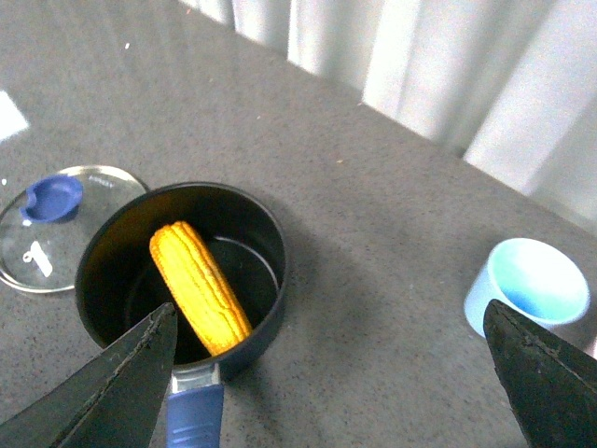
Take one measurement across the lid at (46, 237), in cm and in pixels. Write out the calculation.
Real size ≈ 17.7 cm
Edges: (10, 285), (101, 166)
Apparent size = sqrt((101 - 10)^2 + (285 - 166)^2) = 150 px
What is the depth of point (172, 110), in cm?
56.1
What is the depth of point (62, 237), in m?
0.409
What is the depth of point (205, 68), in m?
0.636
